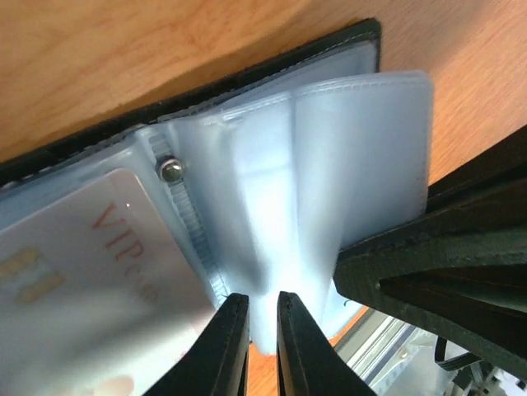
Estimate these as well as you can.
wrist image vertical delta from the gripper's centerline to the white VIP credit card:
Up 2 cm.
required lateral move for the white VIP credit card:
Left.
